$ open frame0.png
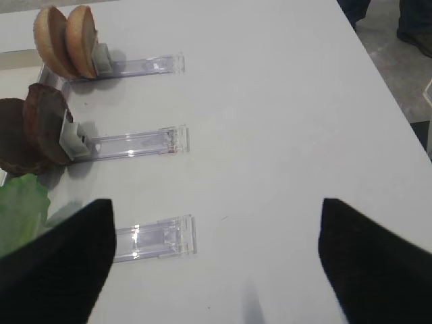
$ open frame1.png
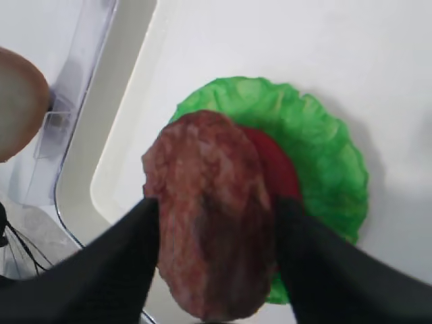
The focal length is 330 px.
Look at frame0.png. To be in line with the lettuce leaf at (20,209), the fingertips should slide sixteen centimetres to the left.
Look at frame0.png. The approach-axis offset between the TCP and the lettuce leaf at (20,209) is fourteen centimetres.
